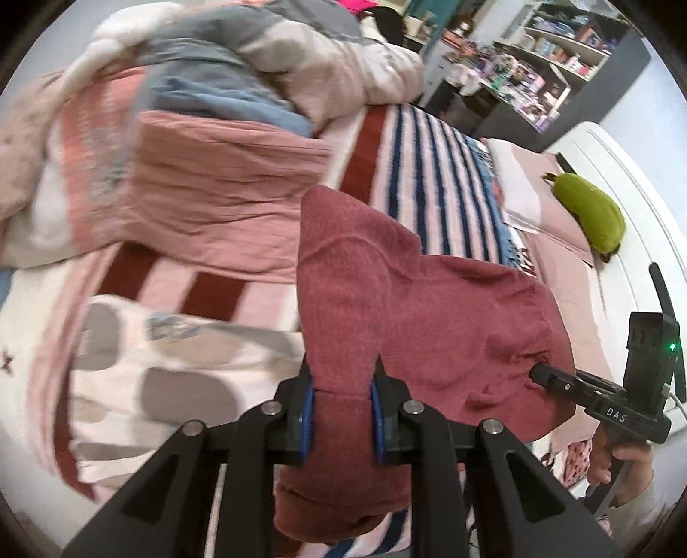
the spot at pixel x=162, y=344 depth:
222 millimetres
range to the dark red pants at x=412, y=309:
158 millimetres
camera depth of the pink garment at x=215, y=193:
287 millimetres
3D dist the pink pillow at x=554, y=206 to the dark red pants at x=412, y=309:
940 millimetres
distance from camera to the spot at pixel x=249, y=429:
67 millimetres
